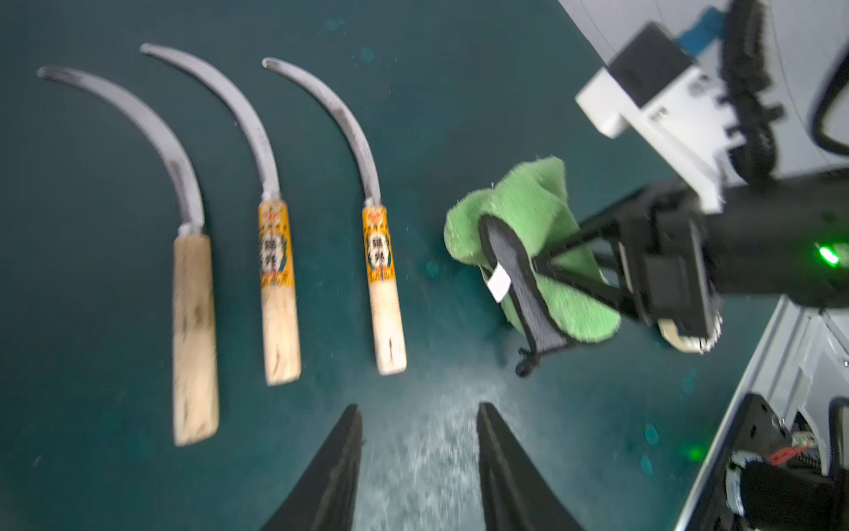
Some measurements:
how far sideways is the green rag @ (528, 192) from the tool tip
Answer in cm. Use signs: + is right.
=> 7.4
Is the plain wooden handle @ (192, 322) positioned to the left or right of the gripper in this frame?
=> left
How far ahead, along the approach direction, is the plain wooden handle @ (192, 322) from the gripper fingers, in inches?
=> 3.8
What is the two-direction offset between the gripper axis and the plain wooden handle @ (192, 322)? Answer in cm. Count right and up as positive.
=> [-15.2, -3.7]
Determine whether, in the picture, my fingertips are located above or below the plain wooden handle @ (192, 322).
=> Below.
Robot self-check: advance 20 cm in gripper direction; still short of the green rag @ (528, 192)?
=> No.
